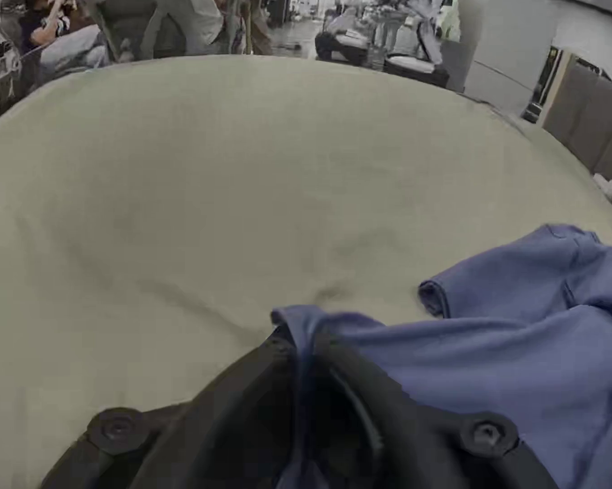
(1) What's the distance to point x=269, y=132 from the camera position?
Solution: Somewhere near 27.6 centimeters.
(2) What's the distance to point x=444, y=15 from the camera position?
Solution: Somewhere near 168.1 centimeters.
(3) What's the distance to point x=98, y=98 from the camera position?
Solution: Somewhere near 33.2 centimeters.
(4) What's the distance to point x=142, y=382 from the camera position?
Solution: Somewhere near 10.5 centimeters.
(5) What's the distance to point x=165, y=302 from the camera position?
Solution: Somewhere near 13.6 centimeters.
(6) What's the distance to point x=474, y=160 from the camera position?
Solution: Somewhere near 31.5 centimeters.
